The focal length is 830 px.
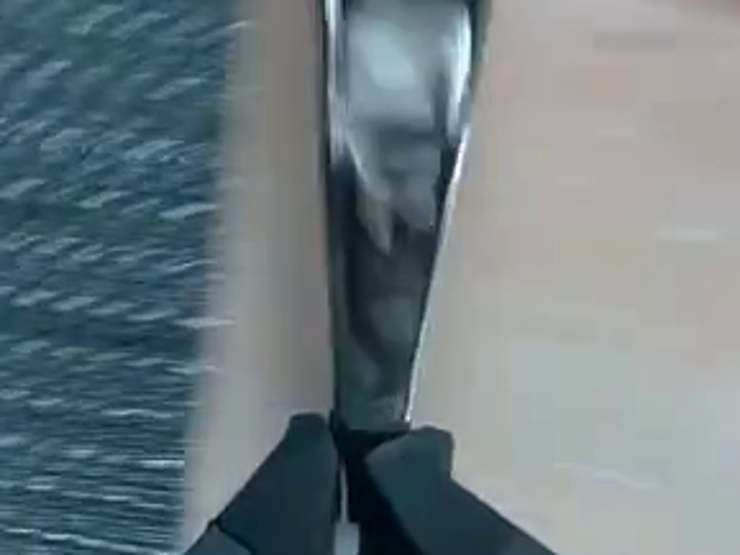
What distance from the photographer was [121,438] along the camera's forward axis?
0.12 meters

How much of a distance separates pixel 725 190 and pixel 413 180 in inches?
1.61

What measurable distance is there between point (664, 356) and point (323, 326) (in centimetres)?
4.7

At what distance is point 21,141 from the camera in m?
0.11

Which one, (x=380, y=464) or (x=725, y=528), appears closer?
(x=380, y=464)

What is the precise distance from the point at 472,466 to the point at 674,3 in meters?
0.07

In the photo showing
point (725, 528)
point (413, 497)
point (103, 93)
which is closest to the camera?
point (413, 497)

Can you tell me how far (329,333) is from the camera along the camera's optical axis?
11.6 centimetres

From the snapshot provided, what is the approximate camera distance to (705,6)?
4.27 inches

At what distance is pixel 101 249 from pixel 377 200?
0.125 feet

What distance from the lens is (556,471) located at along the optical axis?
12.3cm

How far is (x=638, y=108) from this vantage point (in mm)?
111

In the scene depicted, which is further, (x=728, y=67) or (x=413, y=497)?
(x=728, y=67)

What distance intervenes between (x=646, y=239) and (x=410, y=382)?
36mm

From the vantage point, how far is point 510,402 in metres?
0.12

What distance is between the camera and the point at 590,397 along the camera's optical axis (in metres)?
0.12

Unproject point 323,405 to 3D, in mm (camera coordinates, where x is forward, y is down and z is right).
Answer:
(119, 18, -7)

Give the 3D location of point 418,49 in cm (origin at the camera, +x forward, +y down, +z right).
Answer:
(10.4, -2.8, 0.5)

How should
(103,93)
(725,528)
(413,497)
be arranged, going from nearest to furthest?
(413,497)
(103,93)
(725,528)

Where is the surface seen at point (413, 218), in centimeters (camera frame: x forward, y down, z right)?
(11.0, -0.7, 0.5)

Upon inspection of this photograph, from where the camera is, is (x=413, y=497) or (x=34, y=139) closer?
(x=413, y=497)

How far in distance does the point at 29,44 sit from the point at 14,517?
7.0 centimetres

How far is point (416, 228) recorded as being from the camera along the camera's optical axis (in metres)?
0.11
